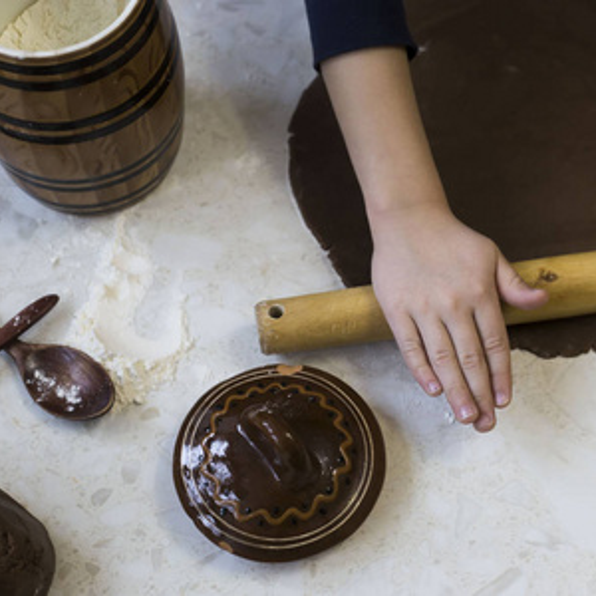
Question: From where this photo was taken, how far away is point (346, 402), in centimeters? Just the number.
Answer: 102.0

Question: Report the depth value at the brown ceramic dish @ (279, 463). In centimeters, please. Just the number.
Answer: 96.8

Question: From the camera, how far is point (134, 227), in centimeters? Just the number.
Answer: 111.7

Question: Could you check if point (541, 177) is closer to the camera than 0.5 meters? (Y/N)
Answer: N

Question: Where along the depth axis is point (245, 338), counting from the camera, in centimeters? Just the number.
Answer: 108.5

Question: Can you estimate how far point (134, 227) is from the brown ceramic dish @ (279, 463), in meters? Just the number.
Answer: 0.246

